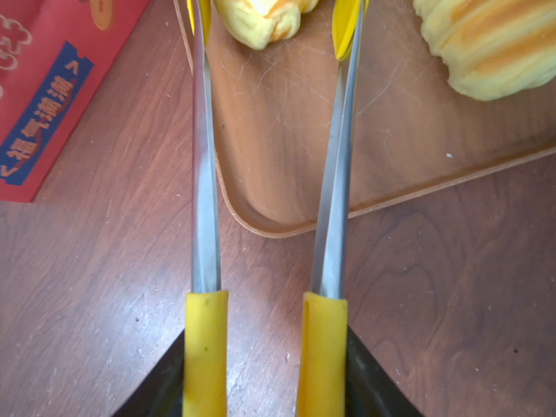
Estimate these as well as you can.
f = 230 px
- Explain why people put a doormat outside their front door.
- It lets people wipe dirt and moisture off their shoes before going inside.
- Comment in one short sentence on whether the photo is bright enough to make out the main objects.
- Yes, the light is bright enough to see the main objects clearly.
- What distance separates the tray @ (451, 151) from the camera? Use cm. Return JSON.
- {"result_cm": 14.7}
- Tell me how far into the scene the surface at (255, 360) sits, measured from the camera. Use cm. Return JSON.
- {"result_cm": 14.9}
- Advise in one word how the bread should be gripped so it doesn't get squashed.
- Gently
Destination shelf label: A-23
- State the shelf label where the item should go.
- The item should go to shelf A-23.
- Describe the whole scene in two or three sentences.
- A gripper with long metal arms and yellow parts reaches over a brown tray holding pieces of golden baked bread. The tray rests on a dark reddish-brown wood-look surface. At the upper left is part of a red item with a blue panel of Chinese characters.
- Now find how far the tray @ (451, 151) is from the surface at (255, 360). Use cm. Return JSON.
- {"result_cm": 17.2}
